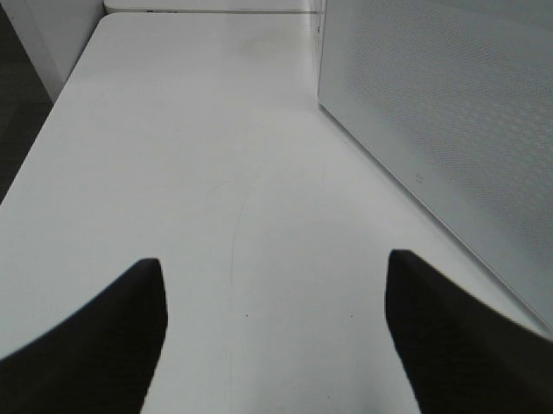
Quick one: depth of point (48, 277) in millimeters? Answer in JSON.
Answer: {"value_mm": 403}
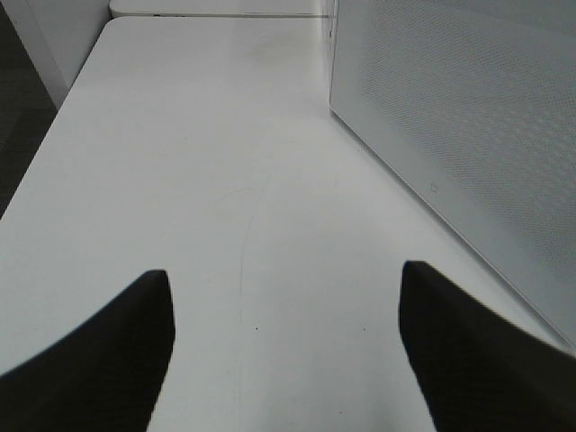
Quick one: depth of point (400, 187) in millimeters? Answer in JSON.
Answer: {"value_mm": 472}
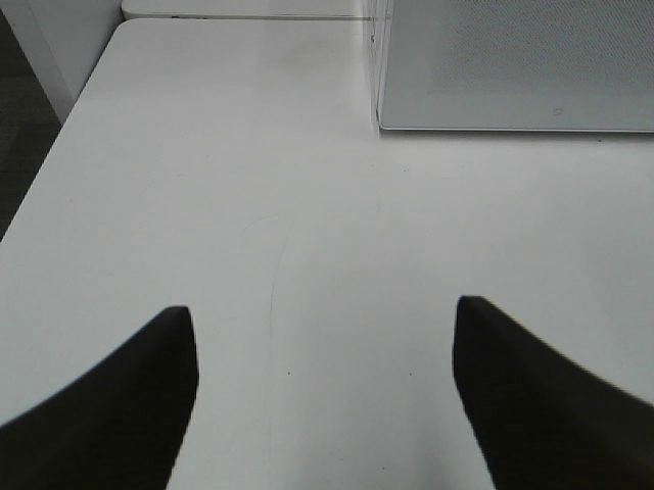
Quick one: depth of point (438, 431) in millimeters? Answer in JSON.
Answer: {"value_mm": 348}
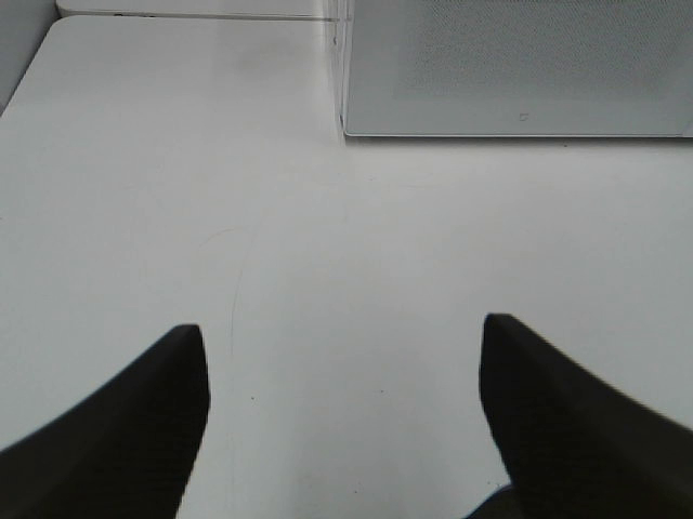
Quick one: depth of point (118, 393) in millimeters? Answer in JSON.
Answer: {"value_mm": 89}
